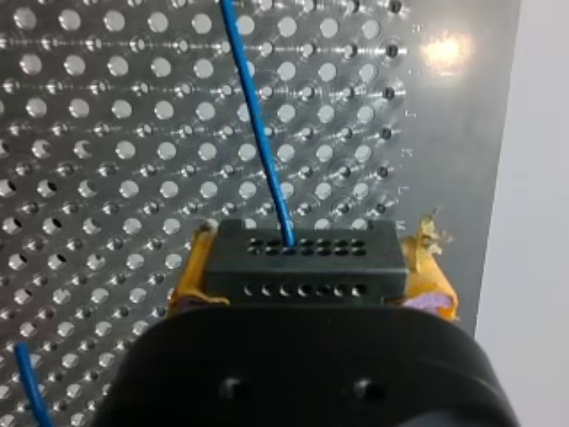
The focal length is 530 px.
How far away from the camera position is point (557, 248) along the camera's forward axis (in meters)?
0.356

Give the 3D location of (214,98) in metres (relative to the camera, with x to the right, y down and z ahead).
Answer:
(-0.037, -0.061, 0.288)

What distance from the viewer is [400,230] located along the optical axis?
32.2cm

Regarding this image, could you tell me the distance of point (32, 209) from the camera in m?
0.291

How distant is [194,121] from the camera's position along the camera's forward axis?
29.1cm

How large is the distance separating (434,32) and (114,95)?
171 millimetres

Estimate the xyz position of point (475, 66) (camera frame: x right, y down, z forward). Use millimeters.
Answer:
(105, -80, 292)

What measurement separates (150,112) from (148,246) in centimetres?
7.7

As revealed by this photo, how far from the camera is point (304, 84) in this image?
0.292m

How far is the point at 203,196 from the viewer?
1.000 ft

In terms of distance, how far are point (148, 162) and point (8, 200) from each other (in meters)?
0.073

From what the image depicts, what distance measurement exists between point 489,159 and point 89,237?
23.1cm

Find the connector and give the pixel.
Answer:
(303, 262)

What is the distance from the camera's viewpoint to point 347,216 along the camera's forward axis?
1.036 ft

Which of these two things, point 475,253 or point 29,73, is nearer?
point 29,73

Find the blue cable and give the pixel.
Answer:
(256, 134)

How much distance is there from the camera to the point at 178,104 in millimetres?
287
